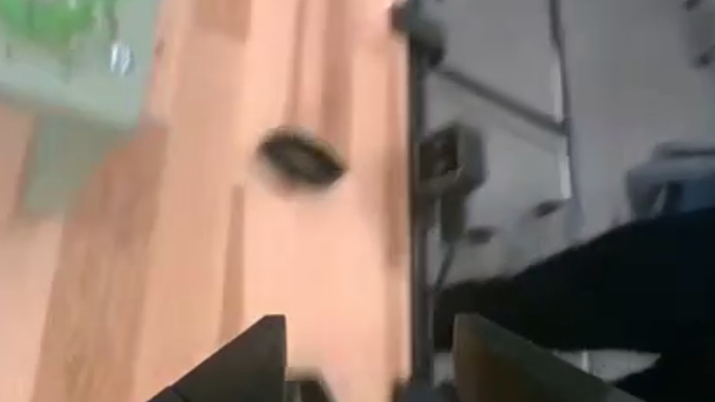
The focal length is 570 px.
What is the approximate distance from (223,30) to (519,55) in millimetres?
2015

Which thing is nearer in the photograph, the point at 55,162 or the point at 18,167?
the point at 55,162

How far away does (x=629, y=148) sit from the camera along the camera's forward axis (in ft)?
8.310

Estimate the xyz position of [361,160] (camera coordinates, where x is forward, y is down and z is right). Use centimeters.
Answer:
(41.7, -2.9, 0.2)

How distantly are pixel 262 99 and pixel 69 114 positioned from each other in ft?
0.711

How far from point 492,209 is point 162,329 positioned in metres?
1.656

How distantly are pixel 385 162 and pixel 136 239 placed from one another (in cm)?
19.7

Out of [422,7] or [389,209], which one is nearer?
[389,209]

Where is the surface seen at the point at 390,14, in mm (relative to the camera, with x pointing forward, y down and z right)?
(485, -154, 27)

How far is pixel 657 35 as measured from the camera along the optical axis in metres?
3.044

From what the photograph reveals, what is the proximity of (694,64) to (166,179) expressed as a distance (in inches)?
140.09

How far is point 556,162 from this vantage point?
2156 mm

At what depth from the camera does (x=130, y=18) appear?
18.6 centimetres

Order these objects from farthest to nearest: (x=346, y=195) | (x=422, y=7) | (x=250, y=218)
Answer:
(x=422, y=7) > (x=346, y=195) > (x=250, y=218)

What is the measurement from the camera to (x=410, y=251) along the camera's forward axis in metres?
0.419

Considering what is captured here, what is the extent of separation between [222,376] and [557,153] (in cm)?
225.0

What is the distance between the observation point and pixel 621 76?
267.0 cm

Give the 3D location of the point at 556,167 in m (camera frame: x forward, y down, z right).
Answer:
(2.147, -0.120, 0.726)

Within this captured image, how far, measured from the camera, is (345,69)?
43.4cm

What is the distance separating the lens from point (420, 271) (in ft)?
1.376

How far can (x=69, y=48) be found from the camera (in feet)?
0.553

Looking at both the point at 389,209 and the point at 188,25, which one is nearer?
the point at 188,25

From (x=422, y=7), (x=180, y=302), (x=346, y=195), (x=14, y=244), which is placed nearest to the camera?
(x=14, y=244)
